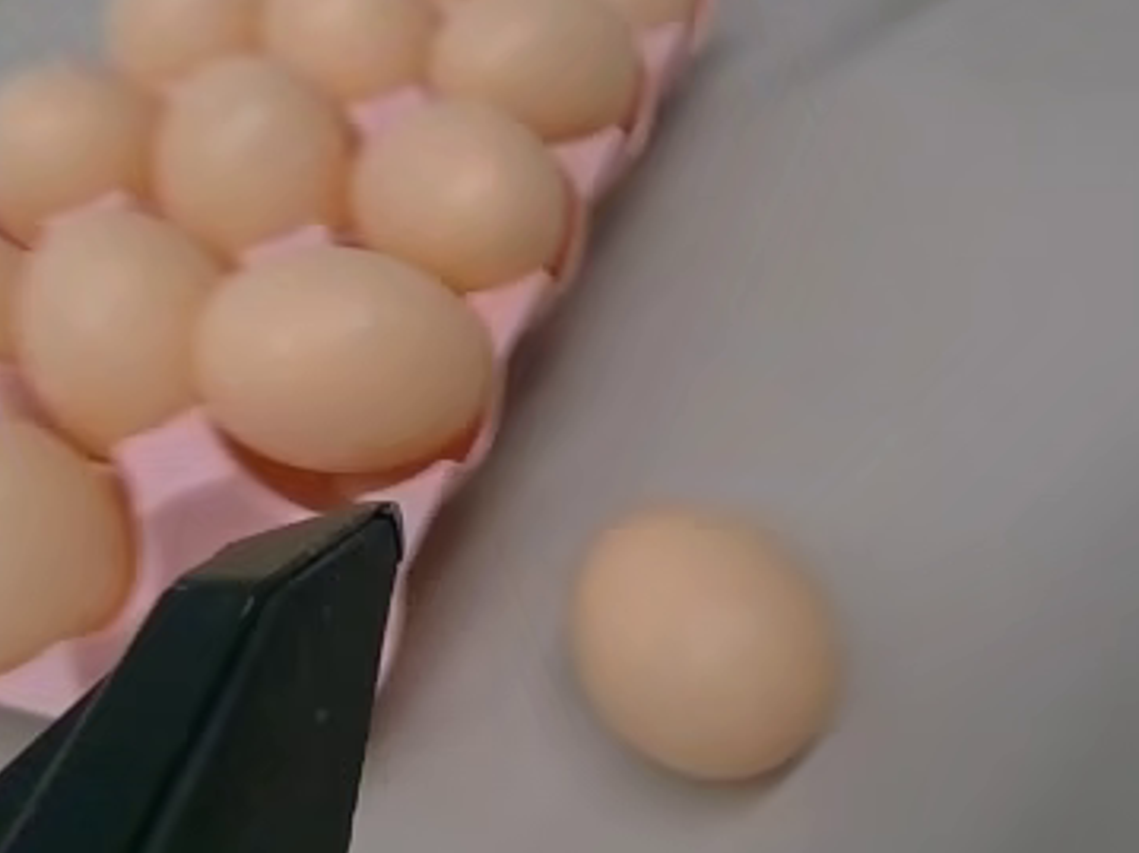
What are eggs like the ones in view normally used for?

They are normally used as food, either cooked or as an ingredient.

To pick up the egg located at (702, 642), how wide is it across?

roughly 42 mm

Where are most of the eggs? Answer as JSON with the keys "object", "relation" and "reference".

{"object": "most of the eggs", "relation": "in", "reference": "pink tray"}

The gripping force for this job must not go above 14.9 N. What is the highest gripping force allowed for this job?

The highest gripping force allowed is 14.9 N.

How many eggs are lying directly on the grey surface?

One egg is lying directly on the grey surface.

